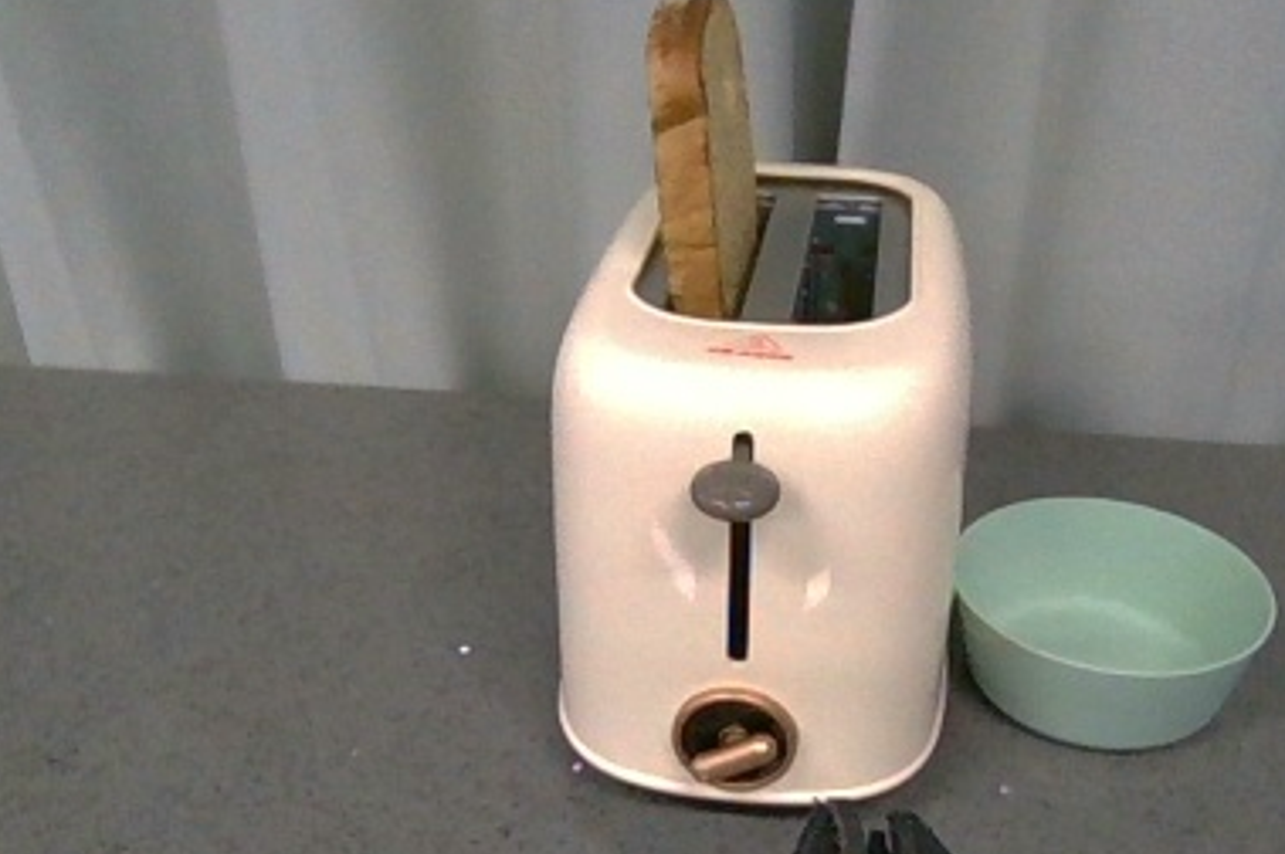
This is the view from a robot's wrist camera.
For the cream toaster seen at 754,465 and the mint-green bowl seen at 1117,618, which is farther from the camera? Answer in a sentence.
The mint-green bowl is the farther one.
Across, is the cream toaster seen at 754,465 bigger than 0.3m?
Nope
